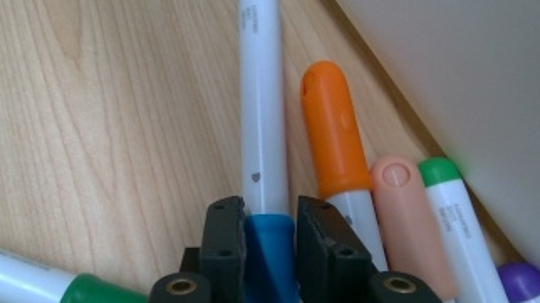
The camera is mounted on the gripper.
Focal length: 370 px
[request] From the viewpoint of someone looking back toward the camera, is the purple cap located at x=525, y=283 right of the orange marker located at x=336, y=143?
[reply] no
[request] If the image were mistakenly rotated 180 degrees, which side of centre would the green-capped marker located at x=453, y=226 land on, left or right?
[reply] left
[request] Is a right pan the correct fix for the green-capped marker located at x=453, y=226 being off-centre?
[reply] yes
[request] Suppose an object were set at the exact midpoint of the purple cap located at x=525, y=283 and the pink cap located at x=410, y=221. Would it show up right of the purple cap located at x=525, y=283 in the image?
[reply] no
